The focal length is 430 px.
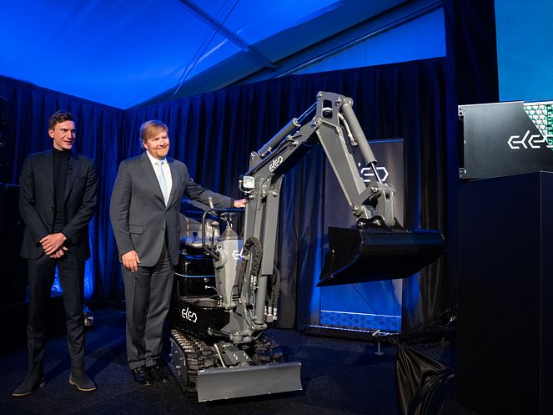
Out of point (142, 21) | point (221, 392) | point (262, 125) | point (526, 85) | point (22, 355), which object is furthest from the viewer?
point (262, 125)

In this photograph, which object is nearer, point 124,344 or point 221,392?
point 221,392

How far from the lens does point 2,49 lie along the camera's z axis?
452 cm

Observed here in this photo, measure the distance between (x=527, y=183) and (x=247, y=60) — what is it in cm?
458

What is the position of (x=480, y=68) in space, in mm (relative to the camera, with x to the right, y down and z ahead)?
(1881, -1276, 3948)

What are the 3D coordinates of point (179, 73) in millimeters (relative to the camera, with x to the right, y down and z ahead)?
(-1292, -1793, 5661)

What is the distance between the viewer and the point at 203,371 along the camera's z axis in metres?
2.63

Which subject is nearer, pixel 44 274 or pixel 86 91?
pixel 44 274

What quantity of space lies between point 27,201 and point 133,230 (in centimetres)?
71

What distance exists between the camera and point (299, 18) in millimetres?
5012

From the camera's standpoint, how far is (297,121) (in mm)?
2770

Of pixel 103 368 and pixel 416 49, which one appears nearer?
pixel 103 368

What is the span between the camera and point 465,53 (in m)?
4.07

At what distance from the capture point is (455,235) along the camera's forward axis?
4.20 meters

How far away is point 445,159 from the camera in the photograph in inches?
179

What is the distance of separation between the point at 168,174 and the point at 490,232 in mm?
2246

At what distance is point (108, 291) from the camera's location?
614cm

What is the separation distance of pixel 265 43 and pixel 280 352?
386cm

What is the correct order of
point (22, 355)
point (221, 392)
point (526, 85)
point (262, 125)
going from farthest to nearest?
point (262, 125) > point (22, 355) > point (526, 85) > point (221, 392)

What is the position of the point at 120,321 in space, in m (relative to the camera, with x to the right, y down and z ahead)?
(-1.91, 1.39, 5.18)

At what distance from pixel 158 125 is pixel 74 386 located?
1.93 m

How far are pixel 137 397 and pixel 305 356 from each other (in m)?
1.56

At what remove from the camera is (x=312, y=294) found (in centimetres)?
490
